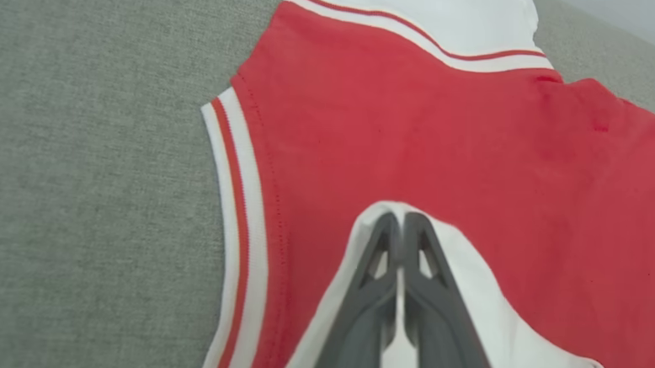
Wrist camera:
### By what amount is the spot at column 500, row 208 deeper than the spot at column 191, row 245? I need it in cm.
Around 3.0 cm deeper.

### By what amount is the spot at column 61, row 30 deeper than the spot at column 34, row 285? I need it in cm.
Around 3.0 cm deeper.

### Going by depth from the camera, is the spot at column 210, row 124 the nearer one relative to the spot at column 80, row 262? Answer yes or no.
No

